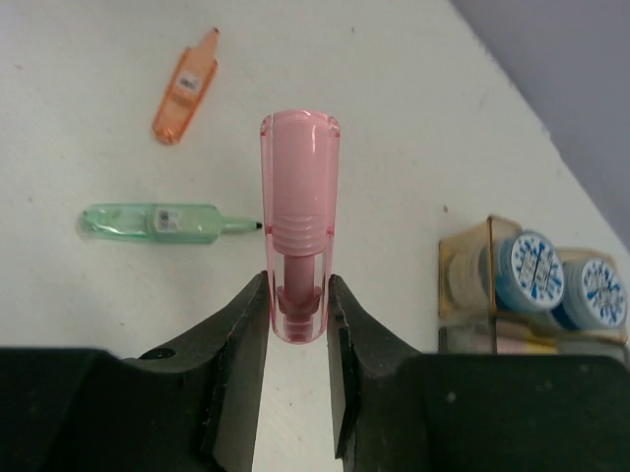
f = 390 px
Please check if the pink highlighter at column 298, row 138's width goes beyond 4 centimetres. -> No
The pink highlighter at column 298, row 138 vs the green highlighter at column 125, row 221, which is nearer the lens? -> The pink highlighter
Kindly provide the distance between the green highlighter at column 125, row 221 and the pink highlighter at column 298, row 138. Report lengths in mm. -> Roughly 178 millimetres
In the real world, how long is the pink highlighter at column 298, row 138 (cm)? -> Roughly 8 centimetres
